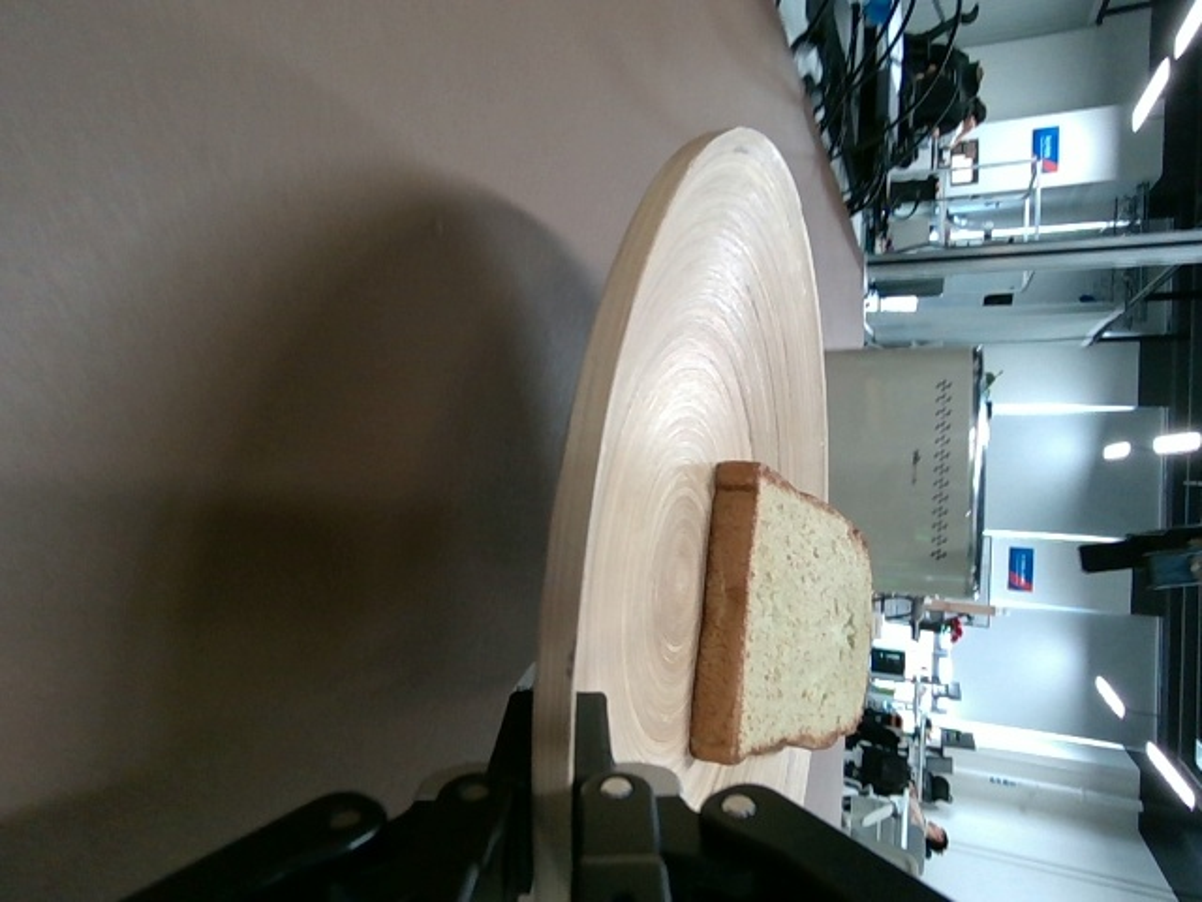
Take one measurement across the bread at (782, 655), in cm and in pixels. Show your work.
Physical size ≈ 10.5 cm
Endpoints: (773, 748), (800, 493)
Apparent size = √((800 − 773)² + (748 − 493)²) = 256 px
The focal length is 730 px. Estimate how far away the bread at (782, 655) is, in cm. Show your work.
Distance = focal length × physical size / apparent size = 730 × 10.5 / 256 = 29.9 cm
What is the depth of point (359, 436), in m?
0.21
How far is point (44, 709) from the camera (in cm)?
13.5
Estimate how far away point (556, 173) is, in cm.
30.9
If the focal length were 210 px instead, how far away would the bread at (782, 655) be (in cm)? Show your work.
Distance = focal length × physical size / apparent size = 210 × 10.5 / 256 = 8.6 cm
